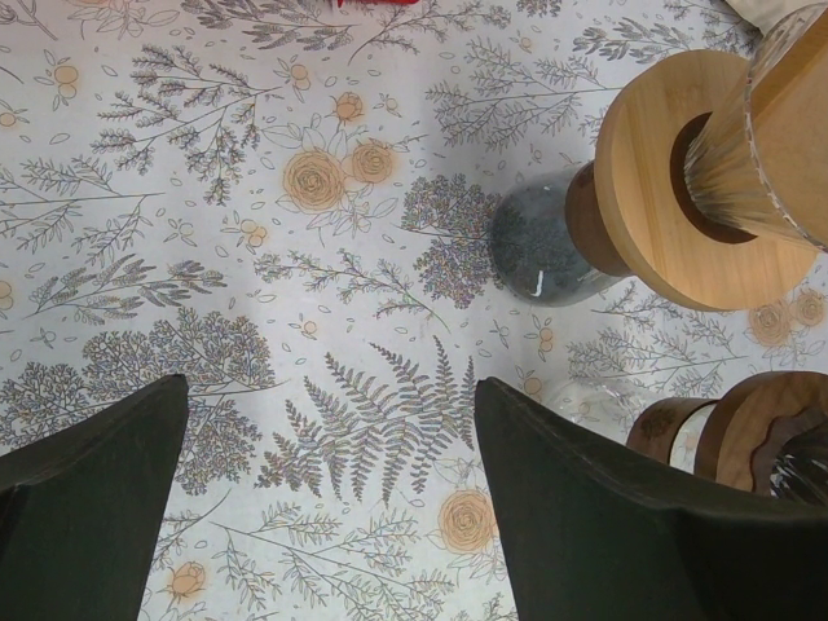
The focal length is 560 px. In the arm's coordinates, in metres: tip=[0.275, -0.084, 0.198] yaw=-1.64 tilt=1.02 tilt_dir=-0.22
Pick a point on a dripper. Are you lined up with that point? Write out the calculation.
Dripper: at (813, 446)
Where the gripper would land if lowered vertically: (265, 386)
Gap right in the picture ~ 0.202 m
Gap up in the picture ~ -0.025 m
Picture right, in the arm's axes = (cos(yaw), sin(yaw)) = (cos(-1.64), sin(-1.64)) = (-0.069, -0.998)
Picture up, in the arm's axes = (-sin(yaw), cos(yaw)) = (0.998, -0.069)
Move = gap right * picture right + gap up * picture up = 0.202 * (-0.069, -0.998) + (-0.025) * (0.998, -0.069) = (-0.039, -0.200) m
Target = tip + move = (0.275, -0.084) + (-0.039, -0.200) = (0.236, -0.284) m
Length of the move = sqrt((-0.039)**2 + (-0.200)**2) = 0.204 m
Lined up (within 0.02 m)? 0.204 >= 0.02, so no
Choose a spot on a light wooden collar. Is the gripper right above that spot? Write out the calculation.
Light wooden collar: at (682, 183)
Where the gripper would land if lowered vertically: (265, 386)
Gap right in the picture ~ 0.165 m
Gap up in the picture ~ 0.088 m
Picture right, in the arm's axes = (cos(yaw), sin(yaw)) = (cos(-1.64), sin(-1.64)) = (-0.069, -0.998)
Picture up, in the arm's axes = (-sin(yaw), cos(yaw)) = (0.998, -0.069)
Move = gap right * picture right + gap up * picture up = 0.165 * (-0.069, -0.998) + 0.088 * (0.998, -0.069) = (0.076, -0.171) m
Target = tip + move = (0.275, -0.084) + (0.076, -0.171) = (0.351, -0.255) m
Length of the move = sqrt(0.076**2 + (-0.171)**2) = 0.187 m
Lined up (within 0.02 m)? 0.187 >= 0.02, so no
